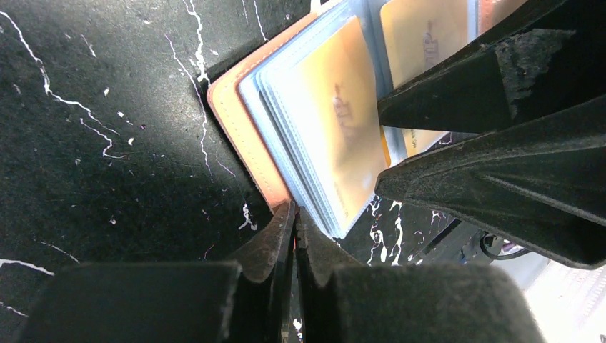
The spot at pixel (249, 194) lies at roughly 13.8 cm from the camera.
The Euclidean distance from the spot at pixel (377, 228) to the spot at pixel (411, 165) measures 10.6 cm.
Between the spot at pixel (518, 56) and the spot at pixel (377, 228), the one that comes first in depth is the spot at pixel (518, 56).
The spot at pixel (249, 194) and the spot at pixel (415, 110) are 8.7 cm apart.
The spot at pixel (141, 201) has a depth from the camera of 11.0 cm.
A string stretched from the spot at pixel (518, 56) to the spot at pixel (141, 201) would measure 15.4 cm.
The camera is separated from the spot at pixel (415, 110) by 14.7 cm.
